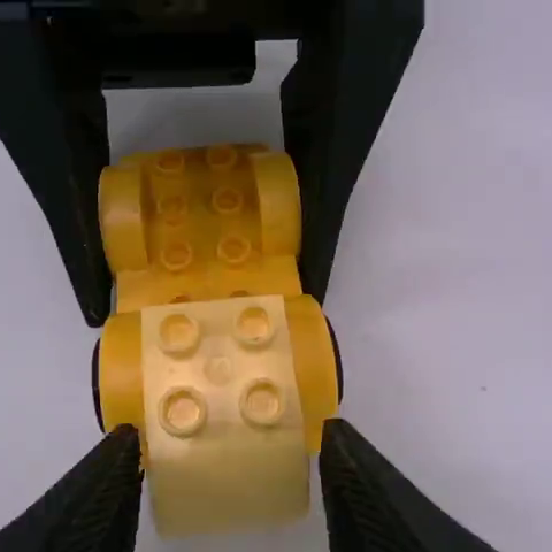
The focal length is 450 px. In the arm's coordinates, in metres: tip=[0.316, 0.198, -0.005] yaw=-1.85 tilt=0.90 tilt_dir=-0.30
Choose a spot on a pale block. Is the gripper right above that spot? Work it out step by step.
Pale block: pixel (224, 367)
Spot straight below the gripper: (233, 446)
Offset right in the image ~ -0.002 m
Offset up in the image ~ 0.016 m
Image right, in the arm's axes = (cos(yaw), sin(yaw)) = (cos(-1.85), sin(-1.85)) = (-0.276, -0.961)
Image up, in the arm's axes = (-sin(yaw), cos(yaw)) = (0.961, -0.276)
Move = offset right * image right + offset up * image up = -0.002 * (-0.276, -0.961) + 0.016 * (0.961, -0.276) = (0.016, -0.002) m
Target = tip + move = (0.316, 0.198) + (0.016, -0.002) = (0.332, 0.196) m
Distance to move = sqrt(0.016**2 + (-0.002)**2) = 0.016 m
Lined up (within 0.02 m)? 0.016 < 0.02, so yes
